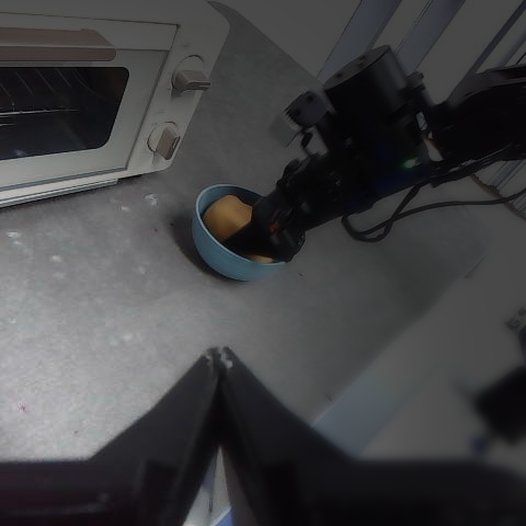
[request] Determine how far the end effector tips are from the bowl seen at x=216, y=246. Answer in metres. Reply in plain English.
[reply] Around 0.373 meters, I'd say.
